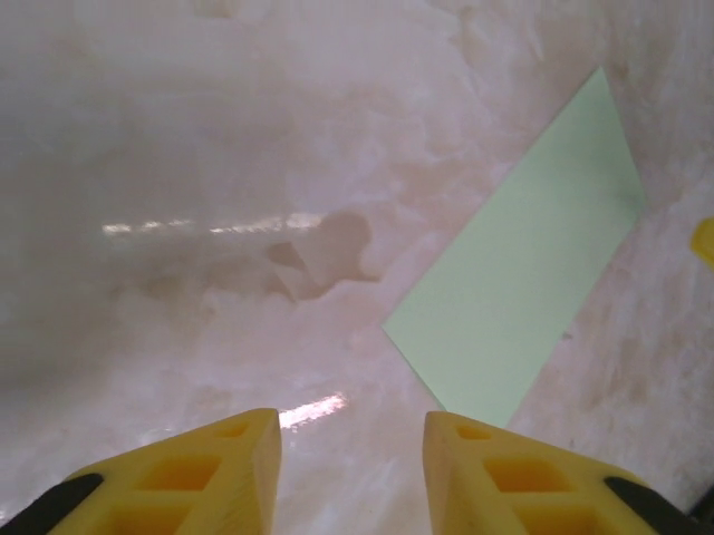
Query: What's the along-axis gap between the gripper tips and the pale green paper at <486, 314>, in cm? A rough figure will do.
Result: 10 cm
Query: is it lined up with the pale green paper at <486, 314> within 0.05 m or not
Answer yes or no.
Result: no
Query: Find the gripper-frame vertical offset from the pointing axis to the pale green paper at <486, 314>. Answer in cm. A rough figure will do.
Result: down by 3 cm
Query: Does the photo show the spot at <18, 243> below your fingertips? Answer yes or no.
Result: no
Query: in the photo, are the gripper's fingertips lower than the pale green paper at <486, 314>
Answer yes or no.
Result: yes
